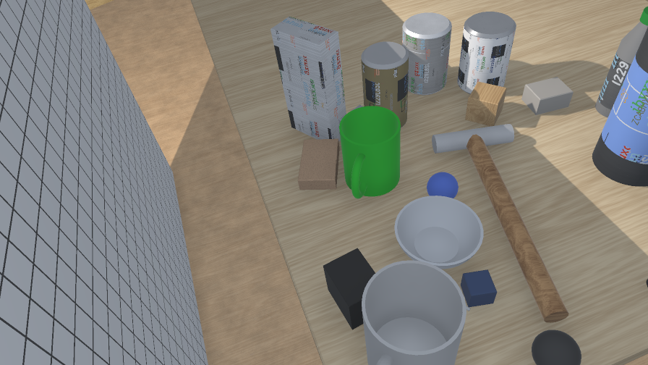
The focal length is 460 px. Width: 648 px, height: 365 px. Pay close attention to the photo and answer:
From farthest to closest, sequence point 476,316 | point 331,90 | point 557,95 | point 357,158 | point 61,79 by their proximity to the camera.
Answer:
point 61,79 > point 557,95 > point 331,90 > point 357,158 > point 476,316

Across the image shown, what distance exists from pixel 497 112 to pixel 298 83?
29.8 cm

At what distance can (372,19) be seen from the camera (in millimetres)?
947

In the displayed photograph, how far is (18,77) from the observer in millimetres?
604

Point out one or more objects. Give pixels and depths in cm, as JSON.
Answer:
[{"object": "box", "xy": [311, 77], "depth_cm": 62.5}, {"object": "can", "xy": [485, 49], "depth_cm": 67.7}, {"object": "ball", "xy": [555, 349], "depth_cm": 42.4}, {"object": "hammer", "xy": [507, 211], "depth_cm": 55.4}]

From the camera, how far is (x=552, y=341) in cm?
42.9

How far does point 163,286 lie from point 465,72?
2.386ft

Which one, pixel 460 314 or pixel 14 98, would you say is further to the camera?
pixel 14 98

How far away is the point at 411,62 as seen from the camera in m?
0.722

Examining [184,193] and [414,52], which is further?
[184,193]

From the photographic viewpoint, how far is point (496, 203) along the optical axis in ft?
1.870

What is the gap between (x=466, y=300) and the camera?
50.4 cm

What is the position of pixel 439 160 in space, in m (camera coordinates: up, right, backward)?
(0.032, 0.165, -0.658)

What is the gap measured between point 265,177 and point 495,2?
2.039ft

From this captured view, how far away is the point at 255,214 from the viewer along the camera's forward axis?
1.445 meters

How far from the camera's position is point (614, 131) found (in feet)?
1.859

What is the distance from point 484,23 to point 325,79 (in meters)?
0.266

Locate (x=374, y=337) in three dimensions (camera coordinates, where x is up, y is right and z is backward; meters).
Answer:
(-0.128, 0.042, -0.380)
